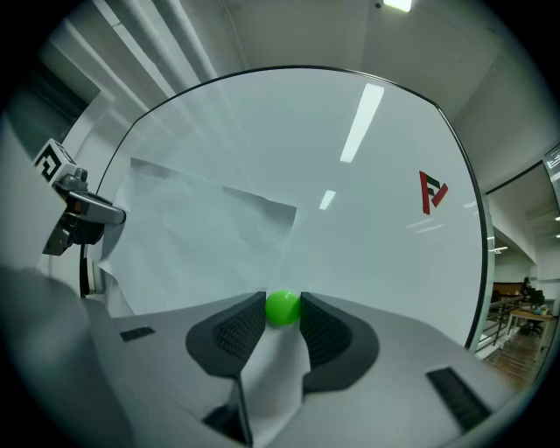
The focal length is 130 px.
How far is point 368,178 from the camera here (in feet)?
0.398

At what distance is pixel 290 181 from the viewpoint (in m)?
0.131

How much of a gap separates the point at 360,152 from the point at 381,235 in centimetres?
10.1

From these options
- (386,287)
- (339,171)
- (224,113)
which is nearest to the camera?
(386,287)

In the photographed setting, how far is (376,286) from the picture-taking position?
0.313 feet

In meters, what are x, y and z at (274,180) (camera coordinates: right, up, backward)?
(-0.007, 0.046, -0.133)

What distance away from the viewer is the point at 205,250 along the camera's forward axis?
13.0cm

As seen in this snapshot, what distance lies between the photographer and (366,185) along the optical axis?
11.9cm

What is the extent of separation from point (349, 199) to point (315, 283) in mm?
84

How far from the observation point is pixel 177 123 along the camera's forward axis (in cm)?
21.2

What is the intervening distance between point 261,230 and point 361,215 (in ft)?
0.318

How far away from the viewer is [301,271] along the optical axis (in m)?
0.108

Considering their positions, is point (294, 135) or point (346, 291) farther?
point (294, 135)

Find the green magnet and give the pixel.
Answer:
(283, 306)

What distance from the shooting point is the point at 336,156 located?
0.133 metres

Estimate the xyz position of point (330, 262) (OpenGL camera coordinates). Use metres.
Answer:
(0.042, -0.033, -0.107)

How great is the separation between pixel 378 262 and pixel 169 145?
0.368 meters

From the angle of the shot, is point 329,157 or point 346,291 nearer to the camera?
point 346,291
